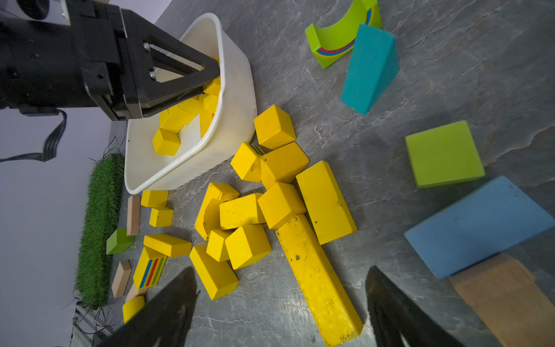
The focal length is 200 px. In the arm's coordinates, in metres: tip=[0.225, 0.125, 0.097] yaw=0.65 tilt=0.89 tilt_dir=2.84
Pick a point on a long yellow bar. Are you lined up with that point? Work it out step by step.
Long yellow bar: pixel (318, 288)
Where the gripper would land if lowered vertically: (340, 253)
Offset right in the picture ≈ -0.014 m
Offset up in the picture ≈ -0.025 m
Picture right, in the arm's axes = (cos(yaw), sin(yaw)) = (cos(0.65), sin(0.65)) = (0.796, 0.605)
Picture up, in the arm's axes = (-sin(yaw), cos(yaw)) = (-0.605, 0.796)
Move = offset right · picture right + offset up · picture up = -0.014 · (0.796, 0.605) + (-0.025) · (-0.605, 0.796) = (0.004, -0.028) m
New position = tip + move = (0.225, 0.125) + (0.004, -0.028) = (0.229, 0.097) m
Length of the move = √(0.004² + (-0.028)²) = 0.028 m
Lined up (within 0.02 m)? 0.028 ≥ 0.02, so no
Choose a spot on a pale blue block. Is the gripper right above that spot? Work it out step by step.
Pale blue block: pixel (480, 225)
Where the gripper would land if lowered vertically: (340, 253)
Offset right in the picture ≈ 0.086 m
Offset up in the picture ≈ 0.024 m
Picture right, in the arm's axes = (cos(yaw), sin(yaw)) = (cos(0.65), sin(0.65)) = (0.796, 0.605)
Picture up, in the arm's axes = (-sin(yaw), cos(yaw)) = (-0.605, 0.796)
Move = offset right · picture right + offset up · picture up = 0.086 · (0.796, 0.605) + 0.024 · (-0.605, 0.796) = (0.054, 0.071) m
New position = tip + move = (0.225, 0.125) + (0.054, 0.071) = (0.279, 0.196) m
Length of the move = √(0.054² + 0.071²) = 0.089 m
Lined up (within 0.02 m)? 0.089 ≥ 0.02, so no
